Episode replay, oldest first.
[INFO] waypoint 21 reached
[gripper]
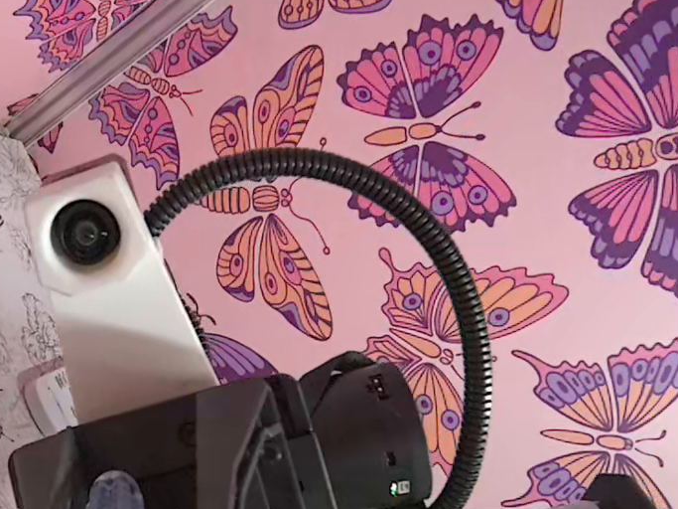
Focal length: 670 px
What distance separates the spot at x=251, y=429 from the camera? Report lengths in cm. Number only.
18

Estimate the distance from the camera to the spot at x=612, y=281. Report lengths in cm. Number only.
86

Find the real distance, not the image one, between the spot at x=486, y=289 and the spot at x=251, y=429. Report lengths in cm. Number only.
71

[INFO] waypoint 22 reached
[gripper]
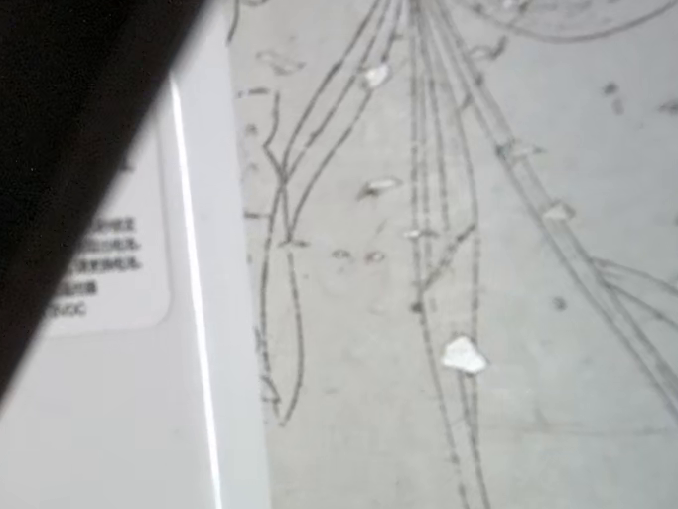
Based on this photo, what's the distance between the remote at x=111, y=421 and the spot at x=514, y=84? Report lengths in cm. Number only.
8

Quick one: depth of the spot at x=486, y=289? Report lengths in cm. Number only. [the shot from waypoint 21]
87

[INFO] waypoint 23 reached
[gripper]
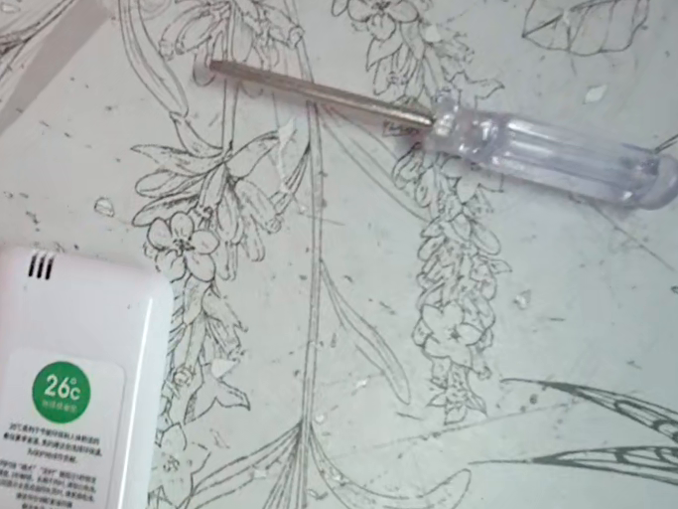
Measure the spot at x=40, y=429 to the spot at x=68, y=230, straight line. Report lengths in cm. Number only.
6

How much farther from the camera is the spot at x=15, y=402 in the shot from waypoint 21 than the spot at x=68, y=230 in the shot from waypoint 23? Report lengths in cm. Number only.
33

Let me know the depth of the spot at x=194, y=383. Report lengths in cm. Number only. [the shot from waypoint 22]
8

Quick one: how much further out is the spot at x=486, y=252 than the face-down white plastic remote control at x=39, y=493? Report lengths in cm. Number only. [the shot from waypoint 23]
8

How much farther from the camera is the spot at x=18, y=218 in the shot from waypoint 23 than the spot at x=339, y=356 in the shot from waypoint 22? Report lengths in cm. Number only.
8

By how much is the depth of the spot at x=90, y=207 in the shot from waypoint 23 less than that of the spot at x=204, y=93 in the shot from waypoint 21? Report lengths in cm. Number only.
69

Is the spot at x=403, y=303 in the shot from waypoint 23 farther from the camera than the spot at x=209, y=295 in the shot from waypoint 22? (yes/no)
Yes

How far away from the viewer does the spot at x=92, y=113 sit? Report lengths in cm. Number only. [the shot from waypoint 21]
89

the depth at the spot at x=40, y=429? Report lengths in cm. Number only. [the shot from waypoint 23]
16

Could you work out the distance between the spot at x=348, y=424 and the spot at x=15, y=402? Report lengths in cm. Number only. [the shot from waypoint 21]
36

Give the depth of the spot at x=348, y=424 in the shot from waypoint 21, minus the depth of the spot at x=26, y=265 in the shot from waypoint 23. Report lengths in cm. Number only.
12

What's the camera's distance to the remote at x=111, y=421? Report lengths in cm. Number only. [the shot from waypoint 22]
8

